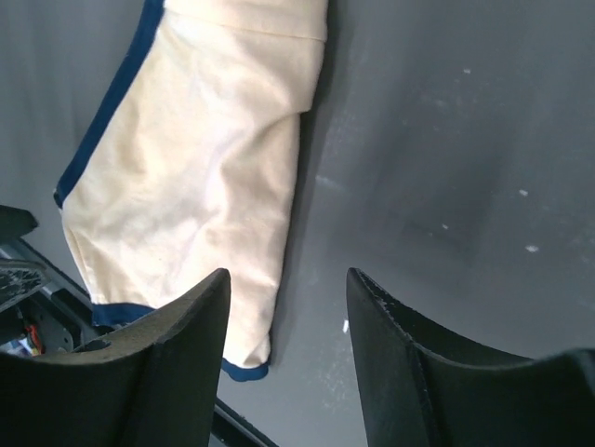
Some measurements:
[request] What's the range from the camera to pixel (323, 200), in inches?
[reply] 6.6 inches.
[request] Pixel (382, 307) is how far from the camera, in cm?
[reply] 10.0 centimeters.
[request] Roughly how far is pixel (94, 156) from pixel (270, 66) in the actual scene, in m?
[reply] 0.116 meters.
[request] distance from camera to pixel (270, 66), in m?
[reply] 0.136 meters.
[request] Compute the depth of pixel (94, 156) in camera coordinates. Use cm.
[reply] 19.4 centimeters.
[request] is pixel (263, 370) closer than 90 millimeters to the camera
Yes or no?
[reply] No.
